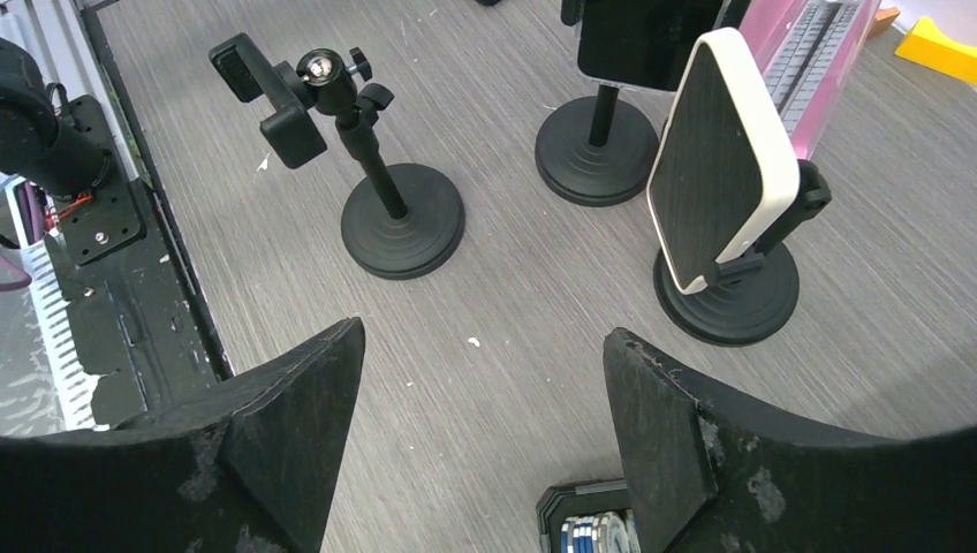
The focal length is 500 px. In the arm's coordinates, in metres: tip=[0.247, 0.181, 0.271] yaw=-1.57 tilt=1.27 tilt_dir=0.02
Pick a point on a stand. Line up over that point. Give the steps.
Stand: at (401, 224)
Where the gripper would land: (510, 424)
Offset right in the picture: about -0.093 m
Offset up in the picture: about 0.168 m
Picture right, in the arm's axes = (cos(yaw), sin(yaw)) = (cos(-1.57), sin(-1.57)) = (0.001, -1.000)
Picture up, in the arm's axes = (-sin(yaw), cos(yaw)) = (1.000, 0.001)
Move = offset right * picture right + offset up * picture up = -0.093 * (0.001, -1.000) + 0.168 * (1.000, 0.001) = (0.168, 0.093) m
Target = tip + move = (0.247, 0.181) + (0.168, 0.093) = (0.415, 0.274) m
Length of the move = sqrt(0.168^2 + 0.093^2) = 0.192 m
Lined up already (within 0.02 m)? 0.192 >= 0.02, so no
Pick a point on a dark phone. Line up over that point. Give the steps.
Dark phone: at (706, 184)
Where the gripper would land: (510, 424)
Offset right in the picture: about 0.096 m
Offset up in the picture: about 0.082 m
Picture right, in the arm's axes = (cos(yaw), sin(yaw)) = (cos(-1.57), sin(-1.57)) = (0.001, -1.000)
Picture up, in the arm's axes = (-sin(yaw), cos(yaw)) = (1.000, 0.001)
Move = offset right * picture right + offset up * picture up = 0.096 * (0.001, -1.000) + 0.082 * (1.000, 0.001) = (0.082, -0.096) m
Target = tip + move = (0.247, 0.181) + (0.082, -0.096) = (0.329, 0.085) m
Length of the move = sqrt(0.082^2 + (-0.096)^2) = 0.126 m
Lined up already (within 0.02 m)? 0.126 >= 0.02, so no
